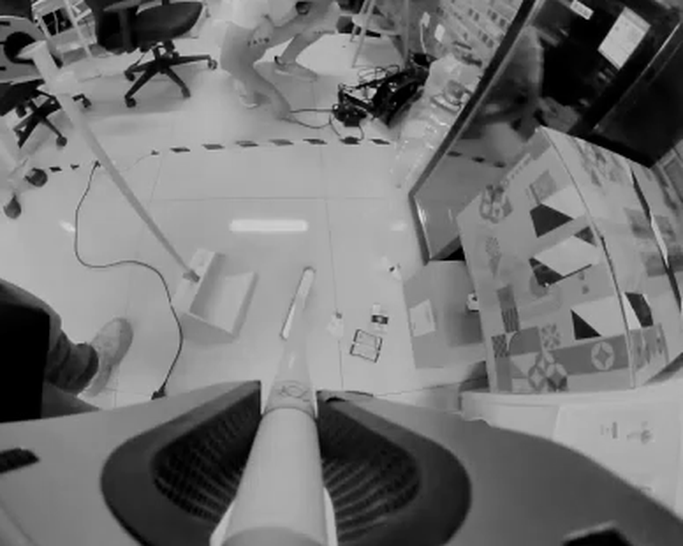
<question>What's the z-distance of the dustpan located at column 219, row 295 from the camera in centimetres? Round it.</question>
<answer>83 centimeters</answer>
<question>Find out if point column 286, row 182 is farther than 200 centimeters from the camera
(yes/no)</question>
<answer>No</answer>
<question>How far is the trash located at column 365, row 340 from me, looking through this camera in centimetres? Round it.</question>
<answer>91 centimeters</answer>
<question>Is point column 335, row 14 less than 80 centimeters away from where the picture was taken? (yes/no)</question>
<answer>No</answer>
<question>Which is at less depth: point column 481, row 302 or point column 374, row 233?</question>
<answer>Point column 481, row 302</answer>
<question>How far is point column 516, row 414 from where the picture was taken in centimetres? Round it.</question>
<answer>60 centimeters</answer>
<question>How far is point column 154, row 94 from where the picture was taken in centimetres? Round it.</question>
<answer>113 centimeters</answer>
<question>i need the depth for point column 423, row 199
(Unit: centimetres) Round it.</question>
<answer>102 centimeters</answer>
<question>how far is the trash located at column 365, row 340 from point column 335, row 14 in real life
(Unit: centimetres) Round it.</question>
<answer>151 centimeters</answer>
